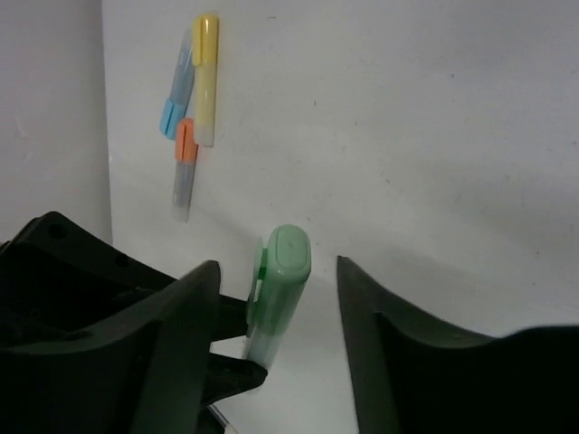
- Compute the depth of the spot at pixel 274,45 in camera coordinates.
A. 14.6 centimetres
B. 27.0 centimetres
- B. 27.0 centimetres
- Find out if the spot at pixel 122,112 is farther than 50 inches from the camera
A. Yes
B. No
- B. No
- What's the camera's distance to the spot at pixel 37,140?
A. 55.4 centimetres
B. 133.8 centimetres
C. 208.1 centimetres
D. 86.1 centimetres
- A. 55.4 centimetres
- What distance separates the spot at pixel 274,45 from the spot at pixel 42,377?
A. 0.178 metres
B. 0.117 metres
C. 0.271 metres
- C. 0.271 metres
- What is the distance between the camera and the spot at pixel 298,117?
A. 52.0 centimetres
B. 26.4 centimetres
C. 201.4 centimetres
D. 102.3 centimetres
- B. 26.4 centimetres
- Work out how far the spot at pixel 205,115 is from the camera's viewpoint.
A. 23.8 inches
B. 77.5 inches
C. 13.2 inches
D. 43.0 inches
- C. 13.2 inches
